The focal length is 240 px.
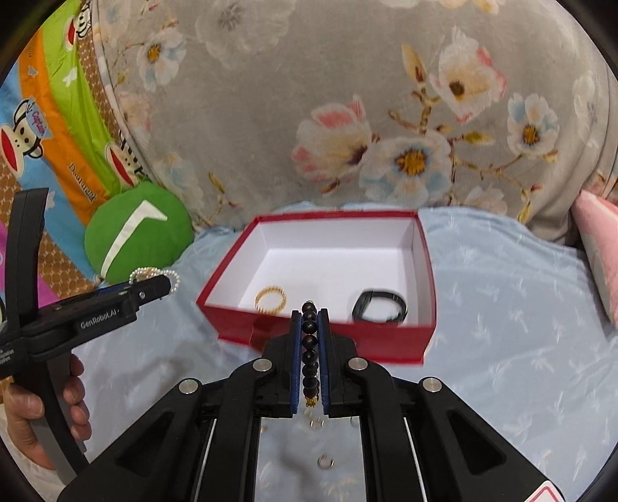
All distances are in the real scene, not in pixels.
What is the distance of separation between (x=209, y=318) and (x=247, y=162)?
0.367 metres

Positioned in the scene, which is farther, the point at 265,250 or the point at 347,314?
the point at 265,250

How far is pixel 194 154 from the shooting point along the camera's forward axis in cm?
51.4

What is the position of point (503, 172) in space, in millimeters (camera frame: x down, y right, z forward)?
(-200, 442, 389)

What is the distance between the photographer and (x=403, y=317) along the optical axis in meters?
0.325

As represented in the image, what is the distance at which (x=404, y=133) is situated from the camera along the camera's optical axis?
1.334ft

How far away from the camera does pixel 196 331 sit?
1.297 feet

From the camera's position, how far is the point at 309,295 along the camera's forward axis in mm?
417

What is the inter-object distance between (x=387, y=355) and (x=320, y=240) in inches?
11.02

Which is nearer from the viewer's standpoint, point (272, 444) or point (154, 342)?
point (272, 444)

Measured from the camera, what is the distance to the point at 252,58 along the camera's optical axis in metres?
0.328

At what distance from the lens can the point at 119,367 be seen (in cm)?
32.6

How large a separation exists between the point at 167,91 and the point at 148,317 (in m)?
0.531

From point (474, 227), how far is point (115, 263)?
36.45 inches

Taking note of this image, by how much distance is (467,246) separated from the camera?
417 mm

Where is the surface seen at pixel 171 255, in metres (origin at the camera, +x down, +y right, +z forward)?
(-0.012, -0.412, 0.628)

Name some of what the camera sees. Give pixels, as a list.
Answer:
- gold bracelet (270, 299)
- dark bead bracelet (309, 347)

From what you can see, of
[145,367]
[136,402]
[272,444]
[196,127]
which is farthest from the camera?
[196,127]
